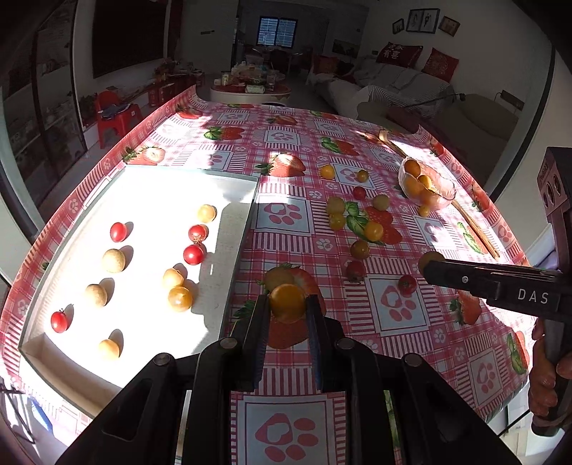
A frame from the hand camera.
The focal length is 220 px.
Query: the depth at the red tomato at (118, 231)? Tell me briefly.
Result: The camera is 0.189 m from the red tomato at (118, 231).
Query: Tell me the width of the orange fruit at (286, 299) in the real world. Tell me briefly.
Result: Close to 0.019 m.
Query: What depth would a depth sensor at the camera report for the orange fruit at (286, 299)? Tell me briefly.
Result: It's roughly 0.115 m from the lens.
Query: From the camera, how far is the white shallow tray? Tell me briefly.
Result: Somewhere near 0.247 m.
